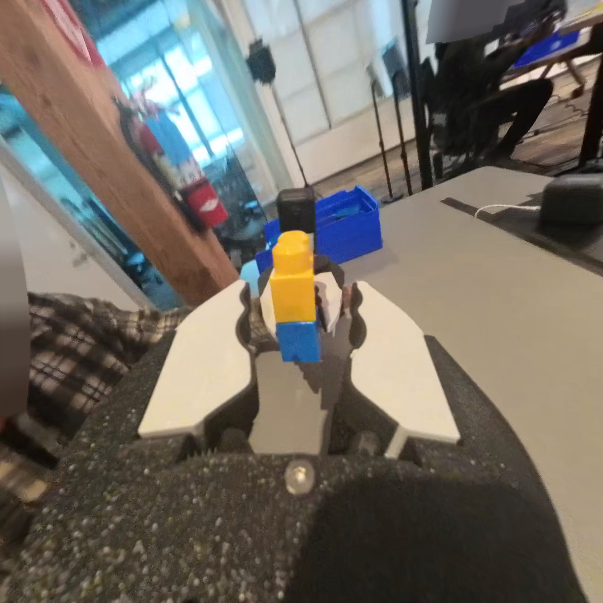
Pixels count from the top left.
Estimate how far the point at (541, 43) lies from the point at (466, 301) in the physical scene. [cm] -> 243.9
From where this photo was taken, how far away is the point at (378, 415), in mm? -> 65
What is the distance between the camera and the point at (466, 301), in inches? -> 14.2
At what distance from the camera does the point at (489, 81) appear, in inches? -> 69.2
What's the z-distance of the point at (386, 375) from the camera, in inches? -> 3.0
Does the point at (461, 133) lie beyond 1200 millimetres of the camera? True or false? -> True.
